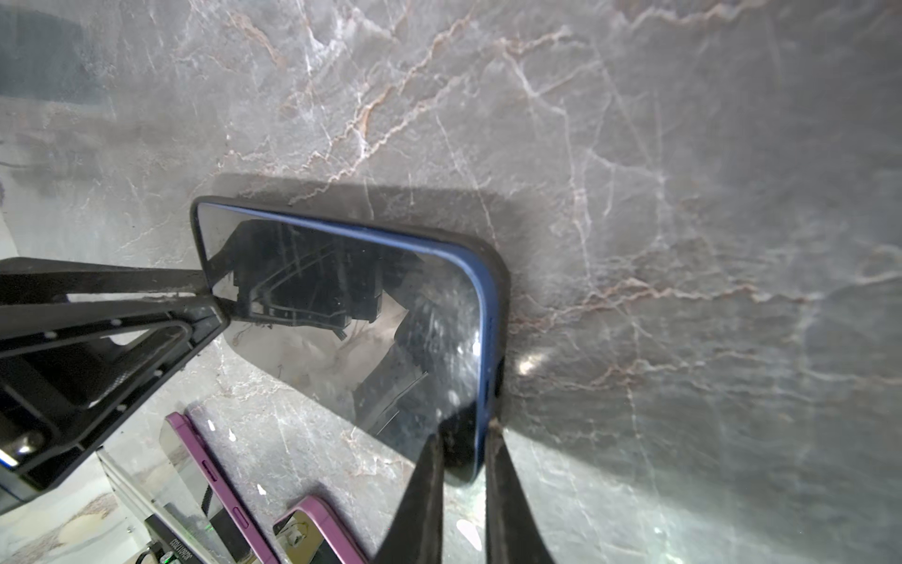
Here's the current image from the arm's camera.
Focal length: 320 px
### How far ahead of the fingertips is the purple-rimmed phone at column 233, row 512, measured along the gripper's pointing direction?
approximately 79 millimeters

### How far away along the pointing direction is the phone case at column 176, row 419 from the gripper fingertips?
approximately 115 millimeters

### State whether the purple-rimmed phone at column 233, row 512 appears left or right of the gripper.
left

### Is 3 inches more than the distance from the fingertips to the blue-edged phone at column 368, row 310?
yes

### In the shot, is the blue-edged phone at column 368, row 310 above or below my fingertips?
above

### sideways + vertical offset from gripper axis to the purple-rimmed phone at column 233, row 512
left 172 millimeters, down 174 millimeters

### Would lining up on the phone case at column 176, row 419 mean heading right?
no

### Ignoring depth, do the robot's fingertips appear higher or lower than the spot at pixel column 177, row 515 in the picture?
higher

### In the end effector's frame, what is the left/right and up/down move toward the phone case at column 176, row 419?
left 223 millimeters, down 124 millimeters

